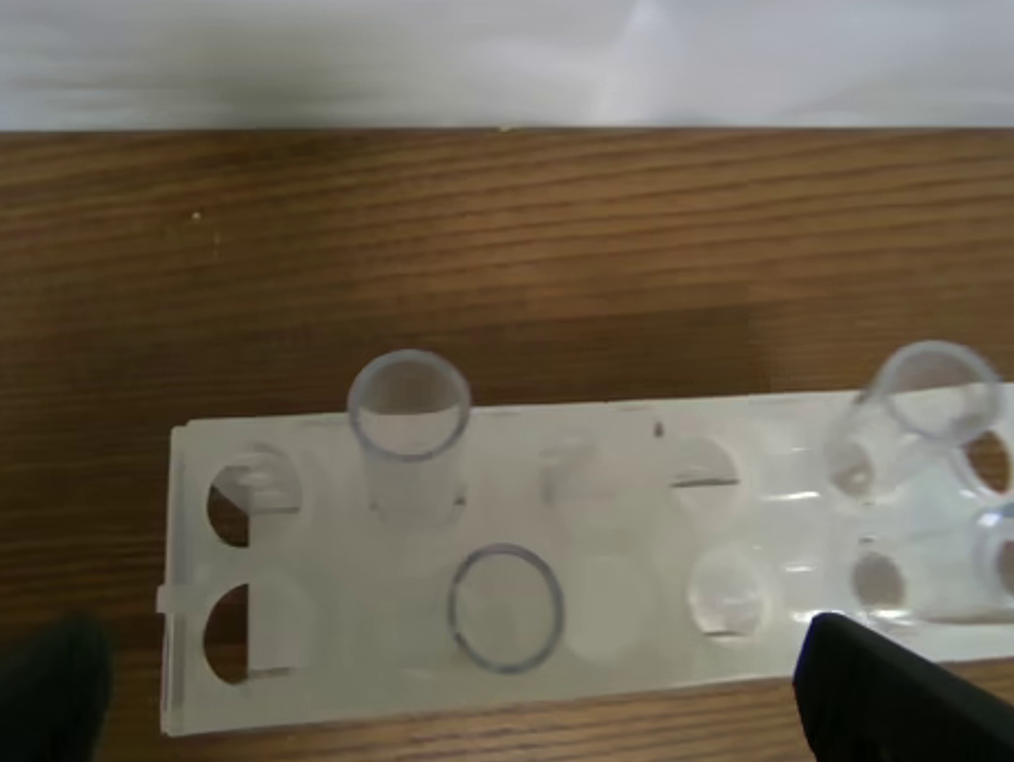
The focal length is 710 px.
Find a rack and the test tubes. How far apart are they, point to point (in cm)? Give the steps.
Rack: at (639, 545), depth ≈ 13.8 cm
Test tubes: at (505, 607), depth ≈ 13.3 cm
Gap across the image ≈ 2.8 cm
Depth gap = 13.8 - 13.3 = 0.5 cm
Total distance = sqrt(gap across the image^2 + depth gap^2) = sqrt(2.8^2 + 0.5^2) = 2.8 cm
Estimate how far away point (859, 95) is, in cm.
27.6
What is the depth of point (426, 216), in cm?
25.9
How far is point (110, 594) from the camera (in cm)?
20.8
